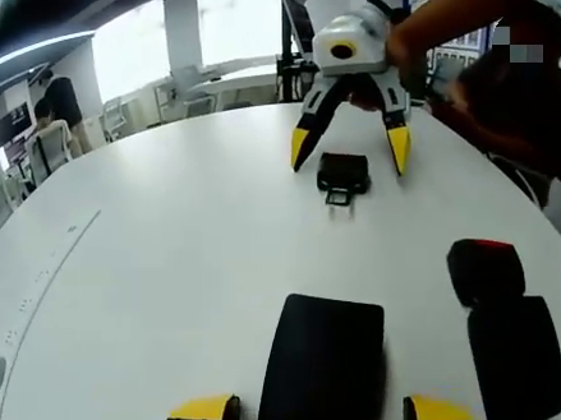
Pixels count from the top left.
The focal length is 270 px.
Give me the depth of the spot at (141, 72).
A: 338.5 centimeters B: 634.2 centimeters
A
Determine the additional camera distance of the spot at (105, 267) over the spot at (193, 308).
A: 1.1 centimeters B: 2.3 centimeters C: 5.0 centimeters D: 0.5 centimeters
C
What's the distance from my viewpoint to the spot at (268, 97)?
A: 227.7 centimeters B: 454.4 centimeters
A
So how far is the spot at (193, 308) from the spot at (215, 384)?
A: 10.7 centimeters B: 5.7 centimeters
B
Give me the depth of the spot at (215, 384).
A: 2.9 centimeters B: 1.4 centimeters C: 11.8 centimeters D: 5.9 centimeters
C
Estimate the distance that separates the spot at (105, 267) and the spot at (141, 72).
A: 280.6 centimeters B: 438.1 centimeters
B
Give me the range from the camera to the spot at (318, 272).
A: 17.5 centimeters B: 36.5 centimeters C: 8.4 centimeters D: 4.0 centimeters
A
